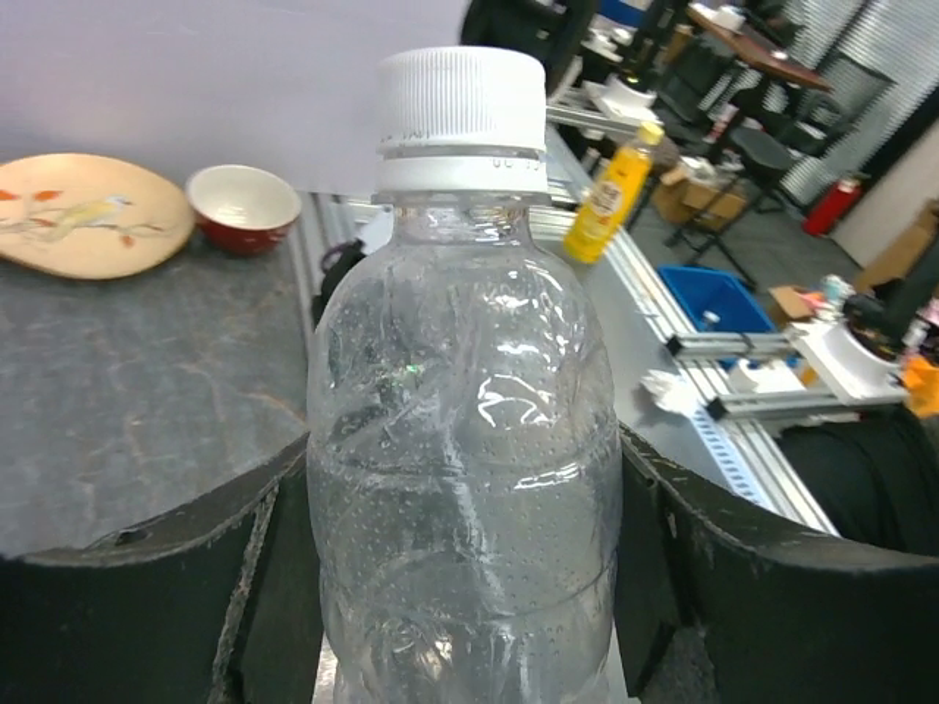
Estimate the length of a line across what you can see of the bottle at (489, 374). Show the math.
Physical span ~ 5.6 cm
Edges: (308, 374), (611, 374)
Span in pixels = 611 - 308 = 303 px
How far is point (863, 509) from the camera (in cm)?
81.5
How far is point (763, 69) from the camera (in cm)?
279.9
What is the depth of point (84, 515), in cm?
42.1
